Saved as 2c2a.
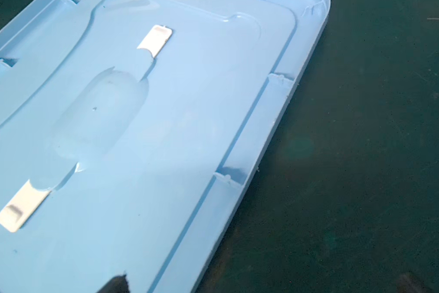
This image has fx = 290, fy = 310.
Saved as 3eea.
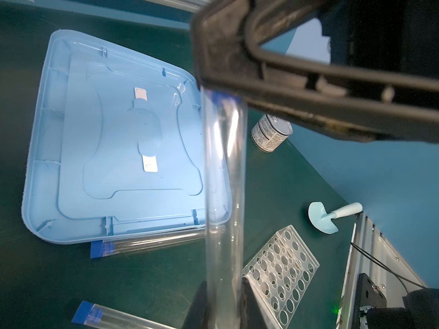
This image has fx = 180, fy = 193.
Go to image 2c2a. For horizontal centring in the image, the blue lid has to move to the right.
